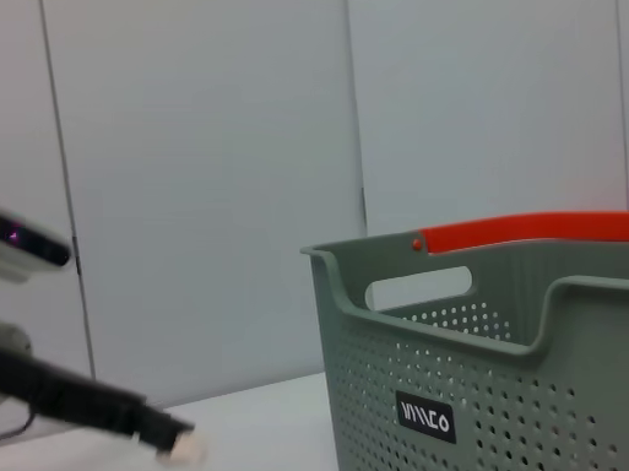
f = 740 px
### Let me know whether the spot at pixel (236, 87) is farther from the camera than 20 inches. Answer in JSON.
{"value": true}

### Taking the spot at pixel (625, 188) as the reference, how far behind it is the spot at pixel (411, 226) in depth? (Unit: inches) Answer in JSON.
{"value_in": 10.6}

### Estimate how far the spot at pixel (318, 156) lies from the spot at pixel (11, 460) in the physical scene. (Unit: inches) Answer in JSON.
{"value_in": 19.5}

